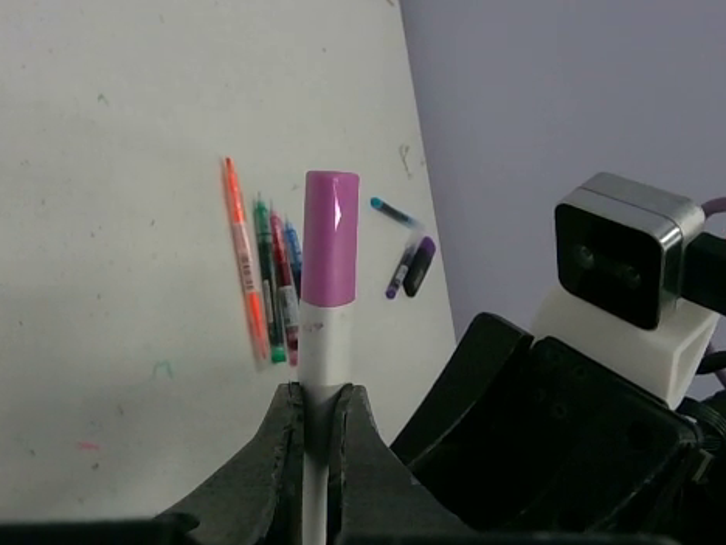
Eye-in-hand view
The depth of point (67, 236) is 11.3 inches.
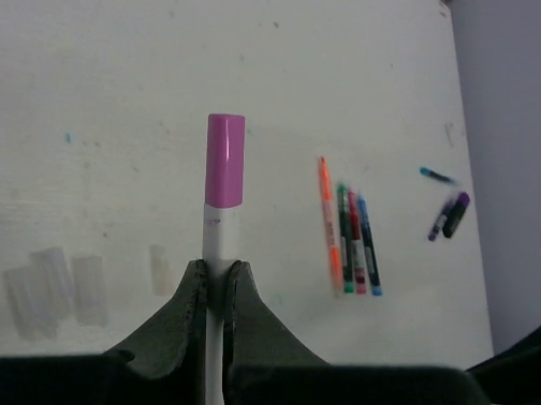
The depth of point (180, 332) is 3.3 inches.
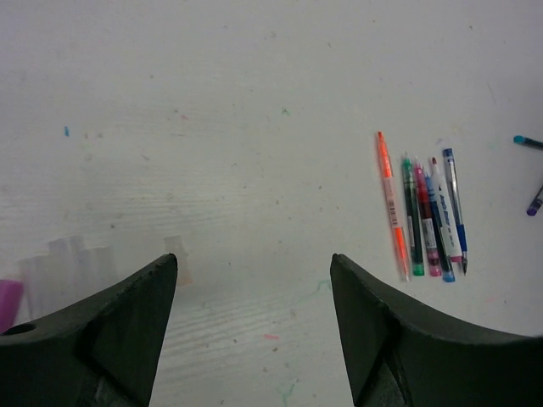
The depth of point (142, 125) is 8.7 inches.
